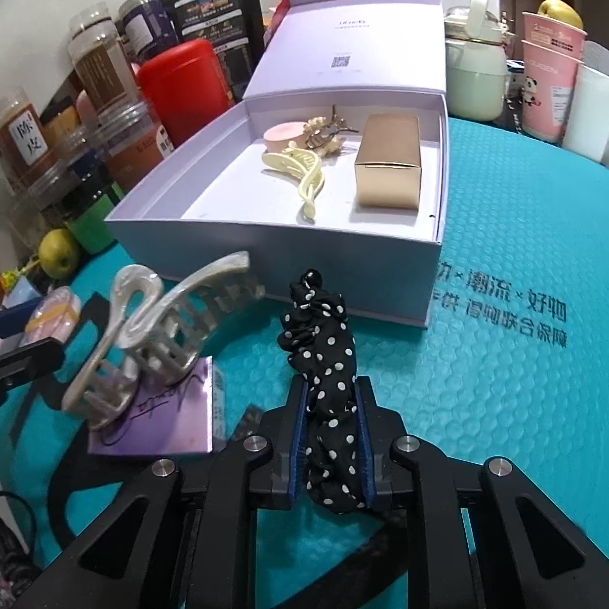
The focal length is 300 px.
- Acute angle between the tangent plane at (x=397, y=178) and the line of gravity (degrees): 2
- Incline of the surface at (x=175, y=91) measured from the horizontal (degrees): 86
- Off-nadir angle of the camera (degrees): 37
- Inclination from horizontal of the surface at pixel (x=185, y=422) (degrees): 1
